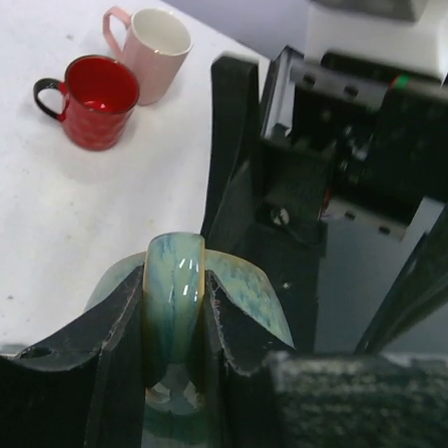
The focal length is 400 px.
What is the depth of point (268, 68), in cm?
73.0
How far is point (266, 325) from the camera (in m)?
0.159
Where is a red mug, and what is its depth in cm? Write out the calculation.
Location: (100, 88)
Opposite edges: (63, 125), (122, 66)
Apparent size = sqrt((122 - 63)**2 + (125 - 66)**2) = 83 px
Actual size ~ 10.5 cm
Depth = focal length * actual size / apparent size = 400 * 10.5 / 83 = 50.6 cm
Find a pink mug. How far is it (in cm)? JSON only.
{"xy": [153, 56], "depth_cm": 48.6}
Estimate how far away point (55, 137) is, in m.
0.510
